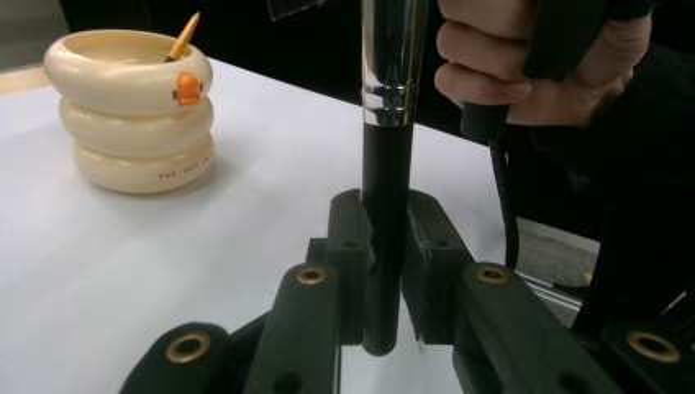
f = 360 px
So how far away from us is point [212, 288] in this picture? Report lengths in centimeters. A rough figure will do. 22 cm
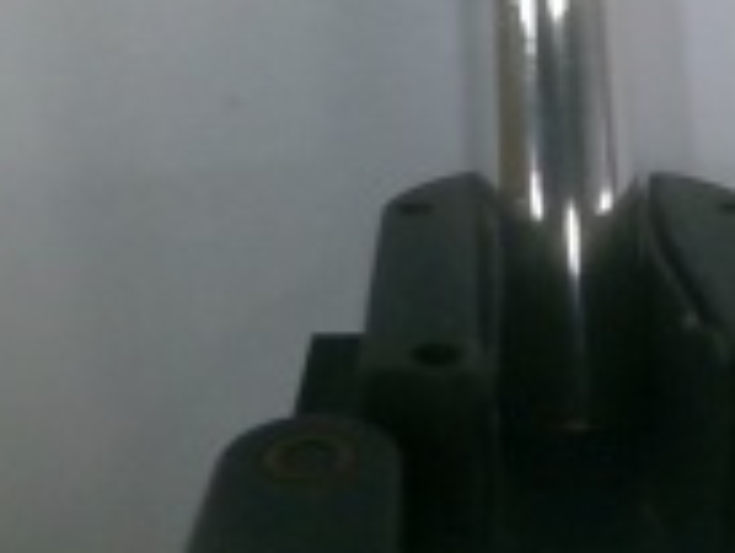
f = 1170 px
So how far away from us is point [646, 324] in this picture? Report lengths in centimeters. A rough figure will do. 9 cm
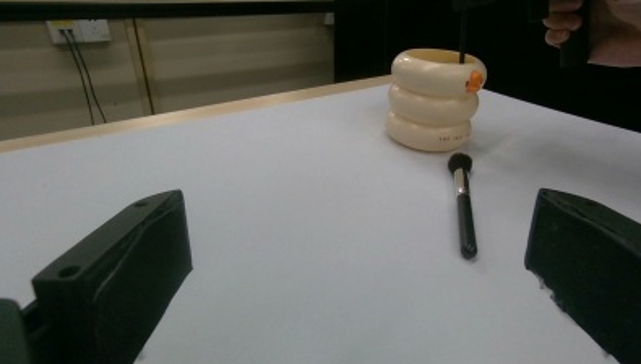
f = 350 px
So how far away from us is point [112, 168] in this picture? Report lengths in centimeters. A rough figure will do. 34 cm
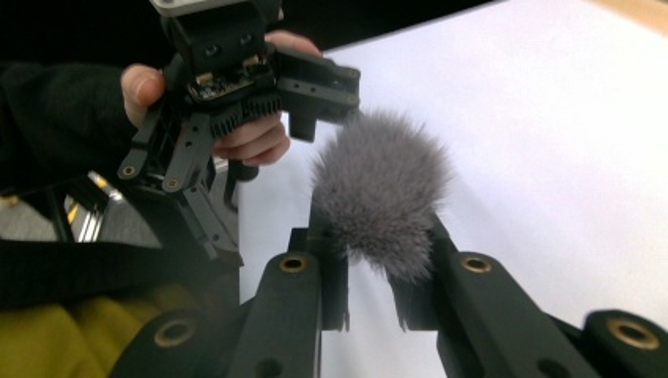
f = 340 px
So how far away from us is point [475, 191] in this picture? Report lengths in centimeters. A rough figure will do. 30 cm
